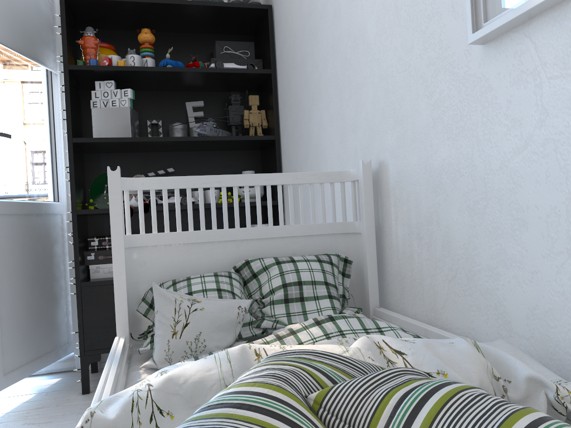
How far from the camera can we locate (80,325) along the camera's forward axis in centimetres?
206

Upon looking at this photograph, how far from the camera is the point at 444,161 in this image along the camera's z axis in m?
1.02

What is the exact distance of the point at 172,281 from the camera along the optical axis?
121 centimetres

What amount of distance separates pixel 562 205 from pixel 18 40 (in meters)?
2.28

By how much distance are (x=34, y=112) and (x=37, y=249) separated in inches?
25.3

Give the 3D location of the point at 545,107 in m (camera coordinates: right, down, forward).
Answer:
(0.40, -0.17, 0.75)

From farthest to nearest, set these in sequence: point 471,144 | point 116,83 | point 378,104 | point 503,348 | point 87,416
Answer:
1. point 116,83
2. point 378,104
3. point 471,144
4. point 503,348
5. point 87,416

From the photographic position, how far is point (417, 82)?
1.10 m

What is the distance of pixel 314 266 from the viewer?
1243 mm

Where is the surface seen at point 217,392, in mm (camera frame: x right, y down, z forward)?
(-78, 200, 568)

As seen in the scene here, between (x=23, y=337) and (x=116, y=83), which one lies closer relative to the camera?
(x=23, y=337)

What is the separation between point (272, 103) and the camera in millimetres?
2303

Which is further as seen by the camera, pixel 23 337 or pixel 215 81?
pixel 215 81

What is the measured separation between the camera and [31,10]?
229 cm

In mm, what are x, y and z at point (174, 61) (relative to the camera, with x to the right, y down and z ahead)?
(-507, -720, 2265)

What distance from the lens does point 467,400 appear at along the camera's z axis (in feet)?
1.31

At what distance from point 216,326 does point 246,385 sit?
61cm

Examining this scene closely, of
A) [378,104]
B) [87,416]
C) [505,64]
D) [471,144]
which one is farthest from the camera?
[378,104]

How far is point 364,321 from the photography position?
914 mm

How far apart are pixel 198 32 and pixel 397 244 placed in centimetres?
179

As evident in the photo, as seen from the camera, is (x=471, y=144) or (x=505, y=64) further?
(x=471, y=144)

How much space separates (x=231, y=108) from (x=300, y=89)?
582mm

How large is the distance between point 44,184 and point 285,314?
1706mm
